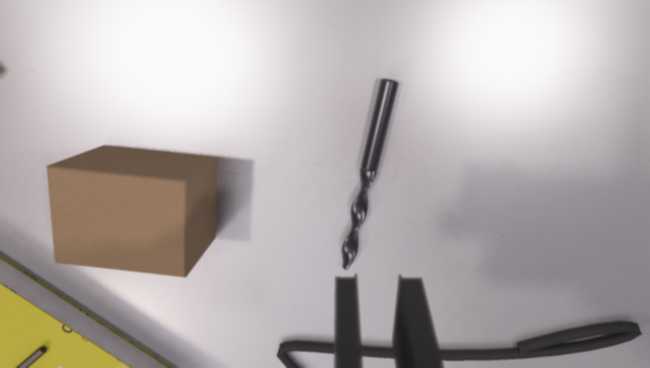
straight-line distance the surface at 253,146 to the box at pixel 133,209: 0.07 meters
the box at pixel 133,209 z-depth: 0.21 meters
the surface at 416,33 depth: 0.23 meters
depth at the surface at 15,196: 0.27 meters
